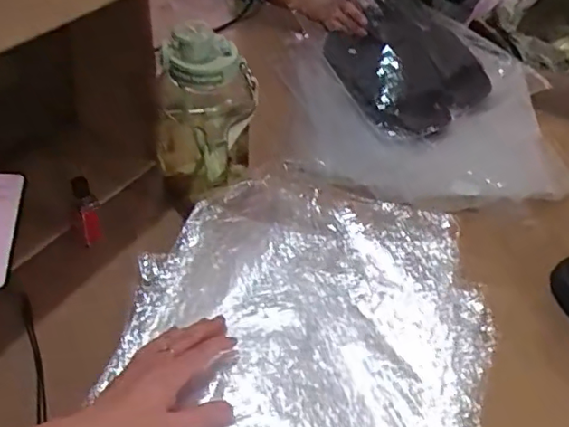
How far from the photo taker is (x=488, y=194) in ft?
2.452

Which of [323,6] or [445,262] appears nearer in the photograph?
[445,262]

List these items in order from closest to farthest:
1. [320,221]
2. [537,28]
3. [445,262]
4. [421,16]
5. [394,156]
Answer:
[445,262]
[320,221]
[394,156]
[421,16]
[537,28]

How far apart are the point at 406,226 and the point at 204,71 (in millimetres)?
287

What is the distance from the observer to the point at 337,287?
2.064 ft

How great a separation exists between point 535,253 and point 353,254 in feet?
0.708

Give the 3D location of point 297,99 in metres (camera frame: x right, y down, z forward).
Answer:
(0.019, -0.173, 0.901)

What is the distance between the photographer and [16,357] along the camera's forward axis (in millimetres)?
580

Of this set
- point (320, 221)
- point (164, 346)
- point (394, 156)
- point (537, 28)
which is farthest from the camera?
point (537, 28)

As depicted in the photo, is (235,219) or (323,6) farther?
(323,6)

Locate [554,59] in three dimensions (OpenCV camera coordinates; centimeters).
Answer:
(47.7, -27.3, 105.1)

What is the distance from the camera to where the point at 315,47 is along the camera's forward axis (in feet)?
3.187

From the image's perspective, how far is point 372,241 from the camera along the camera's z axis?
0.666 metres

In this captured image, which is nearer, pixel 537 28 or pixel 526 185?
pixel 526 185

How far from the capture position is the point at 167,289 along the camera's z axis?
61.5 centimetres

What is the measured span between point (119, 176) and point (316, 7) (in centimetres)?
54.8

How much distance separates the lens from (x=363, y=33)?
3.107 feet

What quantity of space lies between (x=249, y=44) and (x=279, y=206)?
0.413 meters

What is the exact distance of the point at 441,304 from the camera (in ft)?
1.989

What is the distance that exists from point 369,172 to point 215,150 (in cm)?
23.1

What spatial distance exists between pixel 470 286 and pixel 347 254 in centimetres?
13.8

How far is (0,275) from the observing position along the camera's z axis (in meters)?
0.604

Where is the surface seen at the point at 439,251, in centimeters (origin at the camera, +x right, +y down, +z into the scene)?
(16.8, 4.2, 64.4)
